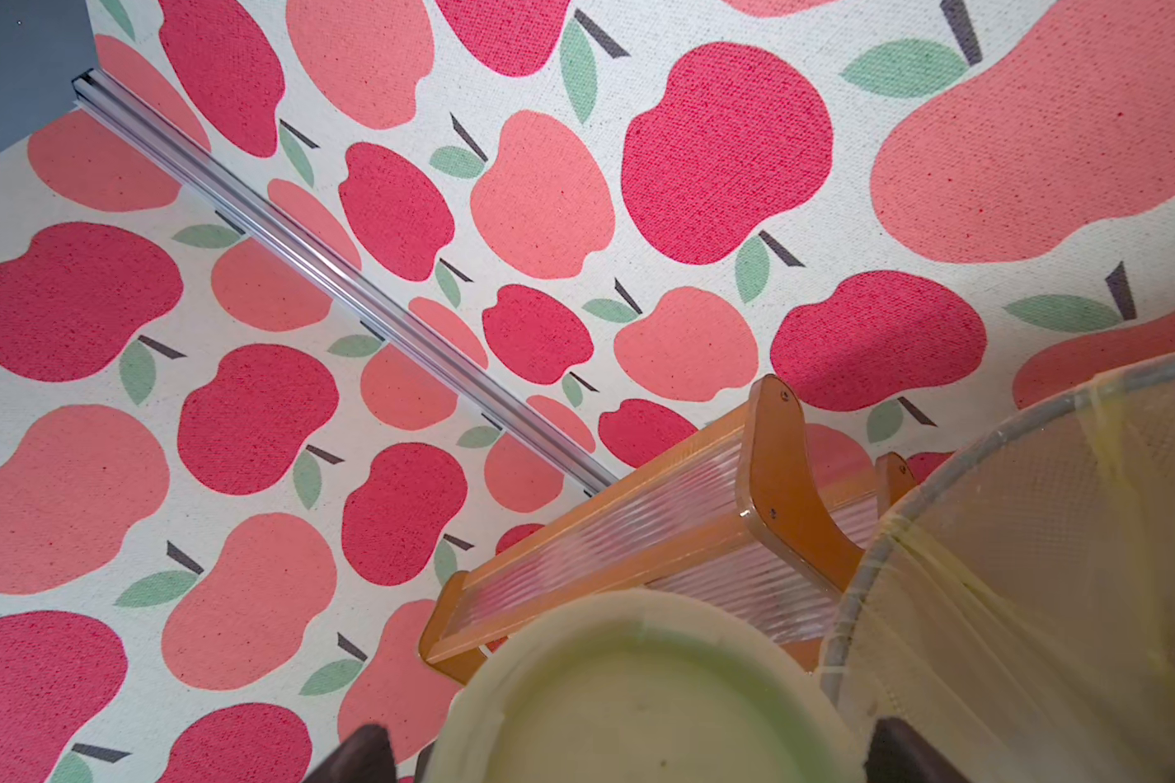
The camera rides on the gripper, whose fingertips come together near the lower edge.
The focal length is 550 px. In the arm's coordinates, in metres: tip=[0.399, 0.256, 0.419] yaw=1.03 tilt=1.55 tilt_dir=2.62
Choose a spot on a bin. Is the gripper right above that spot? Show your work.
Bin: pixel (1029, 426)
Going straight down, the gripper lands at: (626, 755)
Gap right in the image: about 0.104 m
Gap up in the image: about 0.148 m
Image right, in the arm's axes = (cos(yaw), sin(yaw)) = (cos(1.03), sin(1.03)) = (0.515, 0.857)
Image up, in the arm's axes = (-sin(yaw), cos(yaw)) = (-0.857, 0.515)
Move = gap right * image right + gap up * image up = 0.104 * (0.515, 0.857) + 0.148 * (-0.857, 0.515) = (-0.073, 0.165) m
New position = tip + move = (0.399, 0.256) + (-0.073, 0.165) = (0.326, 0.421) m
Distance to move = sqrt((-0.073)^2 + 0.165^2) = 0.180 m
Lined up (within 0.02 m)? 0.180 >= 0.02, so no
